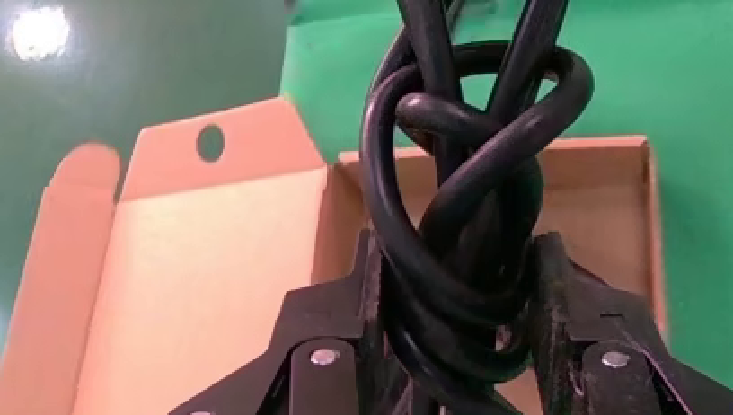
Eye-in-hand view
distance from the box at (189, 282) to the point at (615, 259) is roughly 26.1cm
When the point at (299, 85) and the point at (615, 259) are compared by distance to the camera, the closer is the point at (615, 259).
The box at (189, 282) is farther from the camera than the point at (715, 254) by 9.6cm.
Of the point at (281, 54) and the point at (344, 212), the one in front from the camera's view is the point at (344, 212).
